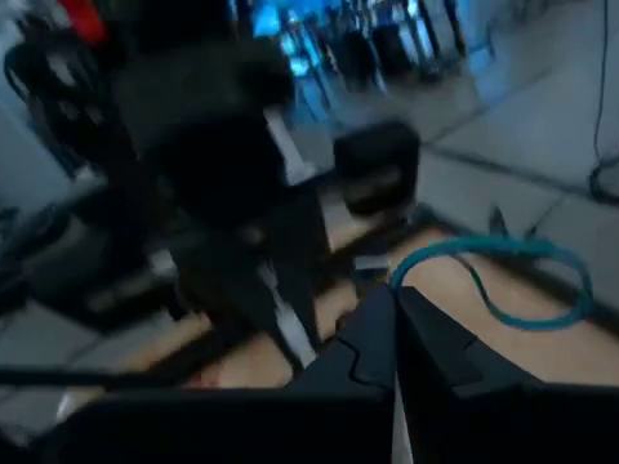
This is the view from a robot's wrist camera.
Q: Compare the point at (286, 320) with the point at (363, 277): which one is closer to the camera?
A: The point at (286, 320)
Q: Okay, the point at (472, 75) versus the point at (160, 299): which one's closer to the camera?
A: The point at (160, 299)
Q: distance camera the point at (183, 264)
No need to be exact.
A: Around 195 millimeters
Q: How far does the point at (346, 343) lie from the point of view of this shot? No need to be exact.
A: Around 72 millimeters
